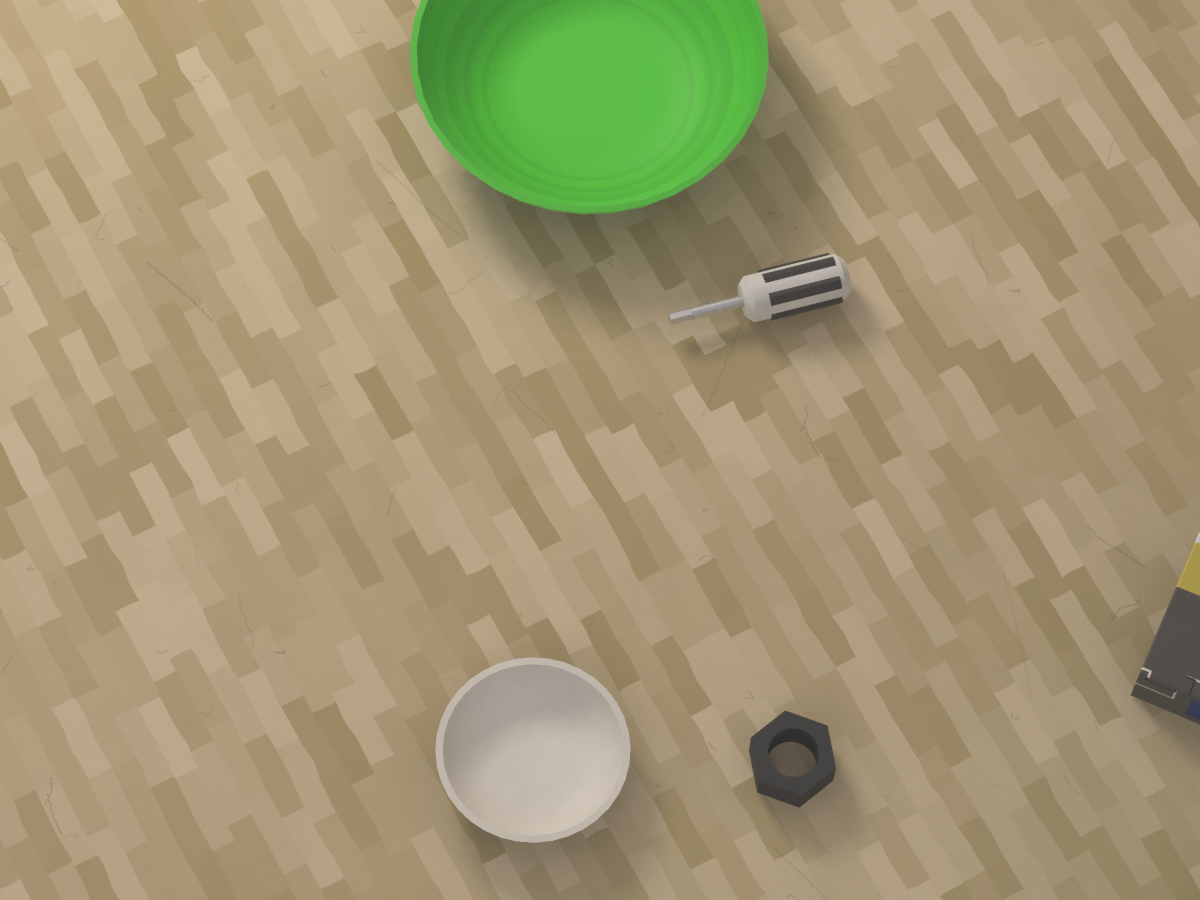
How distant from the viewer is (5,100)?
5.759ft

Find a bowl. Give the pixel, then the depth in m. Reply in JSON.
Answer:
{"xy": [589, 93], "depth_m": 1.756}

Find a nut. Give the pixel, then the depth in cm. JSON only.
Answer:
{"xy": [804, 736], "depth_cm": 163.3}

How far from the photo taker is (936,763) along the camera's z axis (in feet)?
5.381

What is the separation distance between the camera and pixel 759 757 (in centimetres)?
162.2

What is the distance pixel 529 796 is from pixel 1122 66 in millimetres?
433

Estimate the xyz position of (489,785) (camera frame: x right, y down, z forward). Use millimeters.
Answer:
(-45, 138, 1629)

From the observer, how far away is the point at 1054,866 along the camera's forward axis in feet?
5.326

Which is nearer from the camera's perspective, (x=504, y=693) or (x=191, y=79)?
(x=504, y=693)

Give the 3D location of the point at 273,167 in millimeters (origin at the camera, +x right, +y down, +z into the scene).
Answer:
(-144, -124, 1744)

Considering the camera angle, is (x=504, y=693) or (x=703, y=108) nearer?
(x=504, y=693)

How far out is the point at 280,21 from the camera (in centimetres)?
177.3

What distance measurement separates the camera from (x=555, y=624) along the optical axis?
1.662 m

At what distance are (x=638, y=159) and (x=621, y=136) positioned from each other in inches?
0.54

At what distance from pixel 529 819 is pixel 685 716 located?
80 millimetres

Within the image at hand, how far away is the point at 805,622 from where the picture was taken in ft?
5.459

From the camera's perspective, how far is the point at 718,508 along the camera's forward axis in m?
1.684

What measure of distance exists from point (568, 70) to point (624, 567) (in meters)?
0.237
